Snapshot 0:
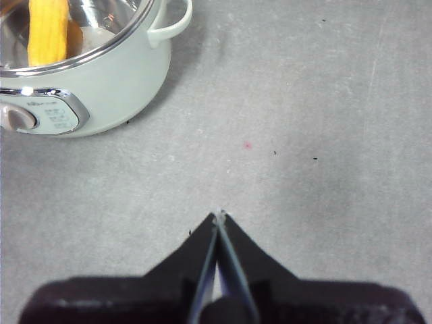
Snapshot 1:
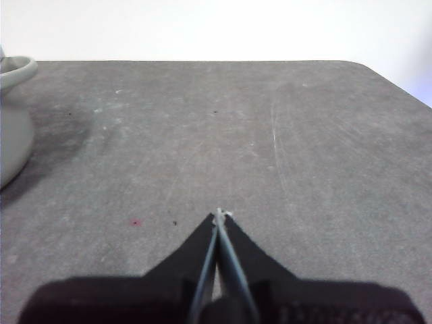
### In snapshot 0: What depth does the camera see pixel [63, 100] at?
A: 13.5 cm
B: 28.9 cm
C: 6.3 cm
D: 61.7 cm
B

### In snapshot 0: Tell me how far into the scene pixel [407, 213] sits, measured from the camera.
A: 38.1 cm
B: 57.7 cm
A

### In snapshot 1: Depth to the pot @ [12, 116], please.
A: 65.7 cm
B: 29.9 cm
B

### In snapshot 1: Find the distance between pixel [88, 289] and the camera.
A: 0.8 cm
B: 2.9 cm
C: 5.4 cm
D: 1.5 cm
C

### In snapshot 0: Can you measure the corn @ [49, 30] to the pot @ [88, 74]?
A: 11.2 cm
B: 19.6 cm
A

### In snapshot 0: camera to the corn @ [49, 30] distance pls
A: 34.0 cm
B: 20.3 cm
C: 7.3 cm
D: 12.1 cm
A

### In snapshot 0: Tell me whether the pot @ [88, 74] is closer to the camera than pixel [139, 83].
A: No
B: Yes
B

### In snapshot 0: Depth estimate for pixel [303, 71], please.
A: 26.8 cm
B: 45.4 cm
B

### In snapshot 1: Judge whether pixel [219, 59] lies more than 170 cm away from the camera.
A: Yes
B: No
B

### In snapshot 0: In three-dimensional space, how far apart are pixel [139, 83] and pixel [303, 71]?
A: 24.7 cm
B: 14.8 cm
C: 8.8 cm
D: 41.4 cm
A

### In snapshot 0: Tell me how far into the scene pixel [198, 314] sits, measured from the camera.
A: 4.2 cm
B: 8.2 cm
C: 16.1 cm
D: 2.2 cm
B

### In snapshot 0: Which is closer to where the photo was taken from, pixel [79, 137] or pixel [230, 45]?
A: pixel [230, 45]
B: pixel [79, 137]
B

